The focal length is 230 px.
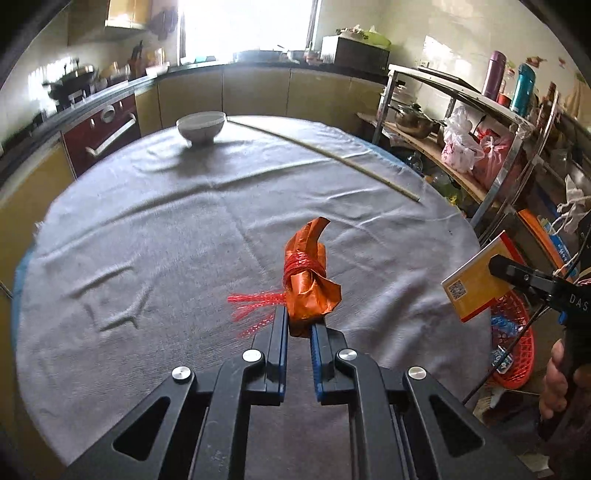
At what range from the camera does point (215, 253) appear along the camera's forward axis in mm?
250

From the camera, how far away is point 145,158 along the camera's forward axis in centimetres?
40.1

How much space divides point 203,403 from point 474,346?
11.30 inches

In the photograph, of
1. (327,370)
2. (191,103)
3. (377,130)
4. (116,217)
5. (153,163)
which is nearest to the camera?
(327,370)

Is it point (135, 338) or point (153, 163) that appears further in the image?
point (153, 163)

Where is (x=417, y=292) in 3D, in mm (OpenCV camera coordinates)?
(146, 46, 241)

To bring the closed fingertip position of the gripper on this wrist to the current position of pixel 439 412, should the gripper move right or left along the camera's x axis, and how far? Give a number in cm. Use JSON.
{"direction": "right", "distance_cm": 4.6}

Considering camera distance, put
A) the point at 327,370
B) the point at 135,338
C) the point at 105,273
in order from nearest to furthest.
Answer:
1. the point at 327,370
2. the point at 135,338
3. the point at 105,273

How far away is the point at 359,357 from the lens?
0.077m

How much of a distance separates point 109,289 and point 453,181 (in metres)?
1.161

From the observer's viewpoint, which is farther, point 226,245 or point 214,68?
point 214,68

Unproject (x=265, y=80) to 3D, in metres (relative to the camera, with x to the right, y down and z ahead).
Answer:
(-0.186, -1.084, 1.107)

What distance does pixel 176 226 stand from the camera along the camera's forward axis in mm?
272

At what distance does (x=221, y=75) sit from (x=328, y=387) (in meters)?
1.560

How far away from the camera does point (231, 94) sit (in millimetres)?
1127

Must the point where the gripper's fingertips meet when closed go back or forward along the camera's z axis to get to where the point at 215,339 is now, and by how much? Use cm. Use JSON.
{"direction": "forward", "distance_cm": 5.6}

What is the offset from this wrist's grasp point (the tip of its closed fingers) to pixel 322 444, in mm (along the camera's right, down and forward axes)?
(22, 119, 4)

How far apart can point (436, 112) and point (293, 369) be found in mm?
1550

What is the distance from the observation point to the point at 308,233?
0.140 m

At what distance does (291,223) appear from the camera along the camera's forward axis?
0.973 feet

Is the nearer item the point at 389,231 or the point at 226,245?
the point at 226,245

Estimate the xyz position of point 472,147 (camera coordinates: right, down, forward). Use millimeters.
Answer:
(568, -342, 501)

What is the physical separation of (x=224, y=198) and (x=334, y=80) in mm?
1415

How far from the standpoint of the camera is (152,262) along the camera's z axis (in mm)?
231

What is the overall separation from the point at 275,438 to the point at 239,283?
0.505ft

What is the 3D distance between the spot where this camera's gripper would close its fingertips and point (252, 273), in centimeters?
11.8

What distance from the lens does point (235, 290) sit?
8.78 inches
